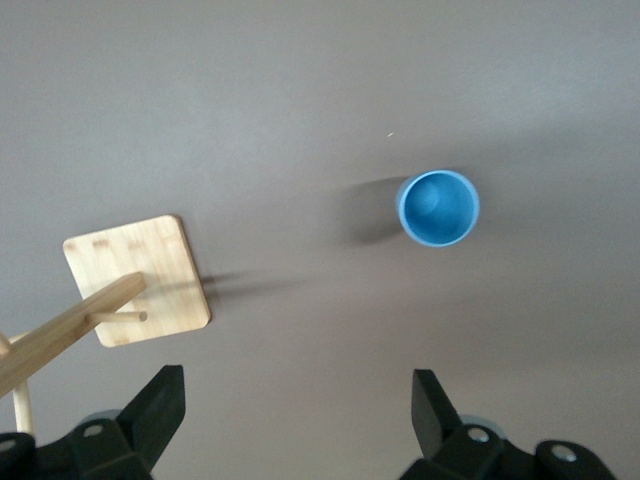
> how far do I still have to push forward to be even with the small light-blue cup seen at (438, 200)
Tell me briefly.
13.1 in from the fingertips.
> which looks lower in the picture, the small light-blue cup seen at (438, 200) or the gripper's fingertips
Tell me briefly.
The gripper's fingertips are lower in the picture.
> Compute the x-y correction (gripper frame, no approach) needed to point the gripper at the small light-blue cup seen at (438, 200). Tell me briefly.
Go 6.1 in to the right and 3.5 in up.
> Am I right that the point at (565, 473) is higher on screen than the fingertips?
No.
